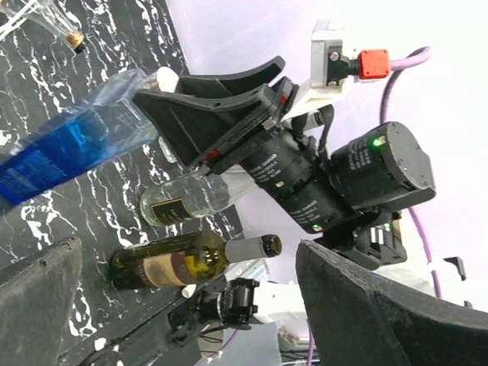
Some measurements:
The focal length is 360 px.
Input: Is the wine bottle near (180, 260) more than 0.15 m wide, edge to edge?
A) Yes
B) No
Output: B
Input: Checking: how far is the wine bottle near (180, 260) from my camera right now?
A) 0.503 m
B) 0.249 m
Output: A
Input: how far the blue bottle near (101, 128) from the wine bottle near (180, 260)
A) 0.482 m
B) 0.232 m
Output: B
